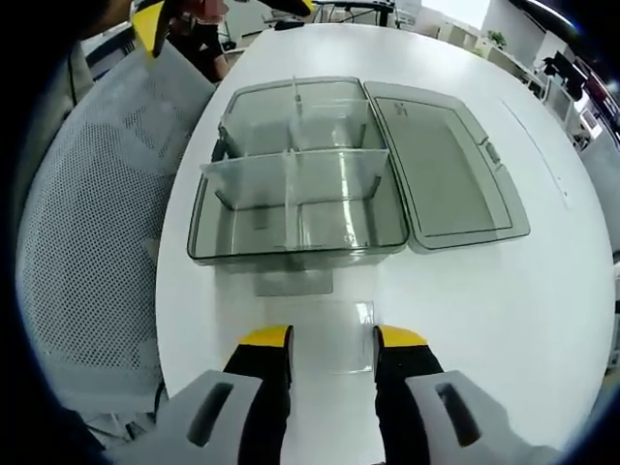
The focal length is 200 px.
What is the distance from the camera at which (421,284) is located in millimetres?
131

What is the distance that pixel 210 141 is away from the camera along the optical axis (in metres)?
0.18

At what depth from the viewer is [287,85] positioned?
14.8 centimetres

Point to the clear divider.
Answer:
[334,325]

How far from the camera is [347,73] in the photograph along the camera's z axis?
231 mm

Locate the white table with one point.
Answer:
(542, 281)

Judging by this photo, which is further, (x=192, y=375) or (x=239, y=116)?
(x=239, y=116)

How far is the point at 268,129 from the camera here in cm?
18.3

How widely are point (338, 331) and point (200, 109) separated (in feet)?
1.12

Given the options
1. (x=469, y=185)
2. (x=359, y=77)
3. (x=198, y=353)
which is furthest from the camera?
(x=359, y=77)

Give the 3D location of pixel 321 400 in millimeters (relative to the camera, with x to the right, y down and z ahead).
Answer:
(-3, 110, 104)

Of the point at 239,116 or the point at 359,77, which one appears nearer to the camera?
the point at 239,116

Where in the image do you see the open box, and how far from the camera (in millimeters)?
[295,184], 131 millimeters

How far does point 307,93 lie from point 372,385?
244mm

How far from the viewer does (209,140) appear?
0.606 feet

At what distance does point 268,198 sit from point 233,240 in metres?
0.04

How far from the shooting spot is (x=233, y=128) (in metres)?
0.13

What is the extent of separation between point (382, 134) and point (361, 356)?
0.15 metres

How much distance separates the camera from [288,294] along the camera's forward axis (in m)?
0.13

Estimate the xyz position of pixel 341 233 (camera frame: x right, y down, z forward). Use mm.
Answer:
(12, -1, 144)
